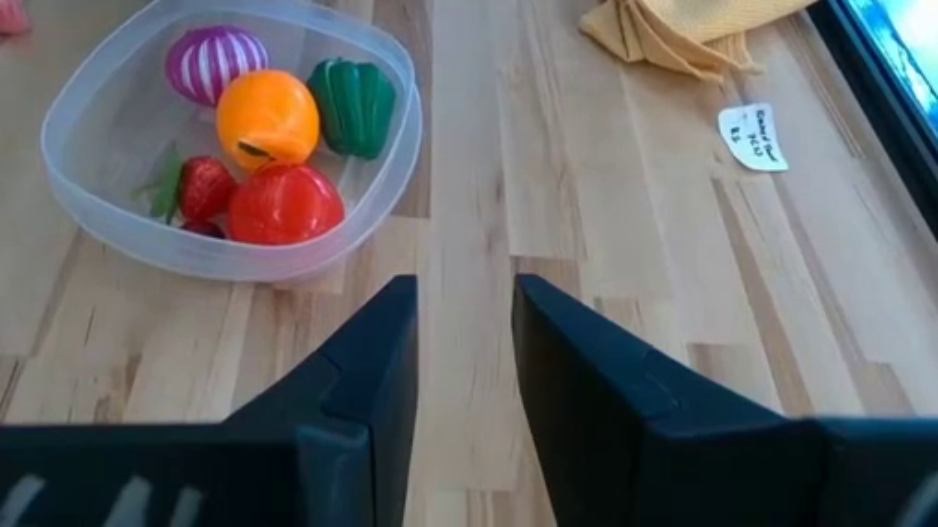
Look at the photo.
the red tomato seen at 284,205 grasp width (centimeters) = 5.2
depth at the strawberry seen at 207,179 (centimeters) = 29.3
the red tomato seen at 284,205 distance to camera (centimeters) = 27.7
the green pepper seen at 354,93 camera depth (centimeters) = 32.3
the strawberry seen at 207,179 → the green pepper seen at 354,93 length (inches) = 3.5
